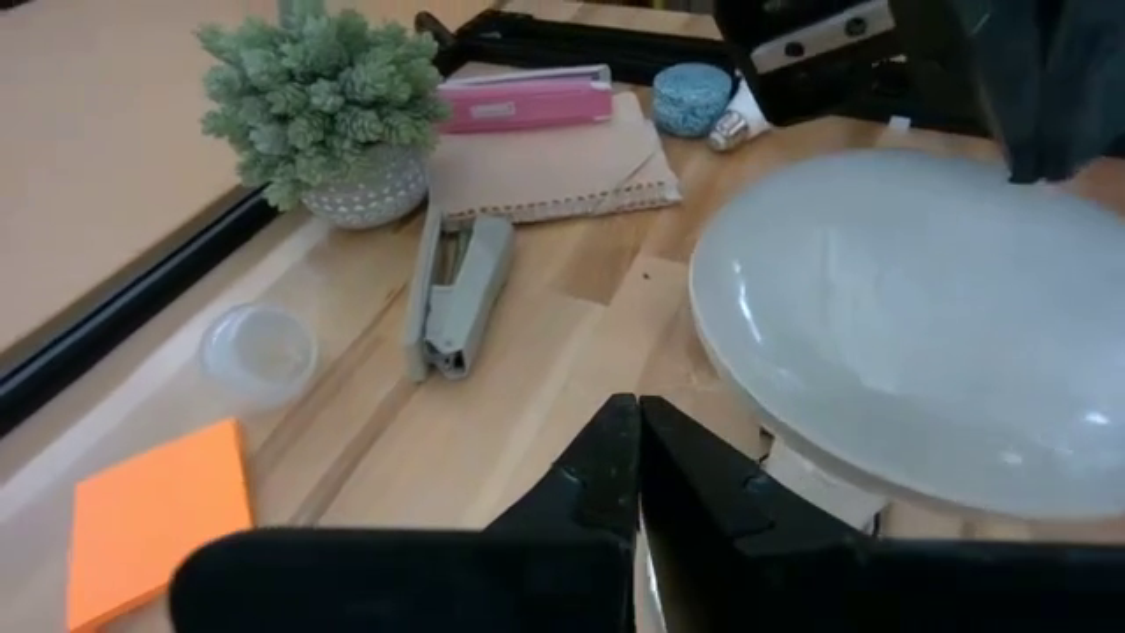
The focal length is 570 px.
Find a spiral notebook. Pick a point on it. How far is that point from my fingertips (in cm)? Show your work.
Where the fingertips would meet: at (620, 422), depth ≈ 11.0 cm
Spiral notebook: at (584, 169), depth ≈ 42.7 cm
Ahead = object depth − fingertip depth = 42.7 − 11.0 = 31.7 cm
Right of the fingertips ≈ 0.3 cm
Down from the fingertips ≈ -13.4 cm
Distance = √(ahead² + right² + down²) = √(31.7² + 0.3² + (-13.4)²) = 34.4 cm
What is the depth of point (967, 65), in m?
0.123
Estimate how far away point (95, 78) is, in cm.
65.1
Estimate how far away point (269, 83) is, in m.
0.317
